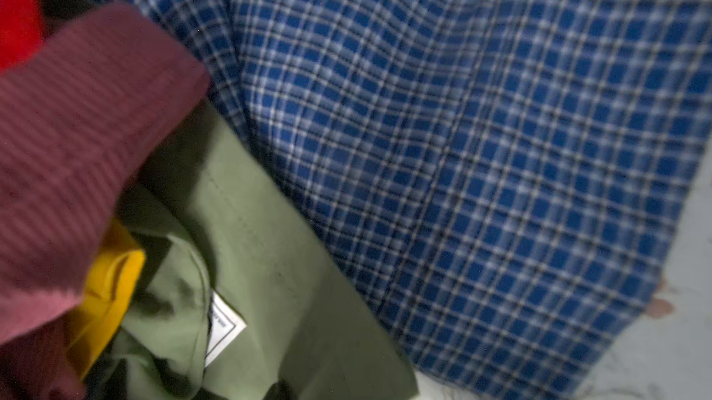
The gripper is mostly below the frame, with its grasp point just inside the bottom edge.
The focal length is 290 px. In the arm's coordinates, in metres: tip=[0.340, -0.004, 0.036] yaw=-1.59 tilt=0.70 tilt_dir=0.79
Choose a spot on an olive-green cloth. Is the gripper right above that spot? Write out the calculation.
Olive-green cloth: pixel (217, 227)
Where the gripper would land: (330, 398)
Gap right in the picture ≈ -0.028 m
Gap up in the picture ≈ 0.052 m
Picture right, in the arm's axes = (cos(yaw), sin(yaw)) = (cos(-1.59), sin(-1.59)) = (-0.019, -1.000)
Picture up, in the arm's axes = (-sin(yaw), cos(yaw)) = (1.000, -0.019)
Move = gap right * picture right + gap up * picture up = -0.028 * (-0.019, -1.000) + 0.052 * (1.000, -0.019) = (0.053, 0.027) m
Goal = tip + move = (0.340, -0.004) + (0.053, 0.027) = (0.393, 0.023) m
Length of the move = sqrt(0.053^2 + 0.027^2) = 0.059 m
Lined up (within 0.02 m)? 0.059 >= 0.02, so no
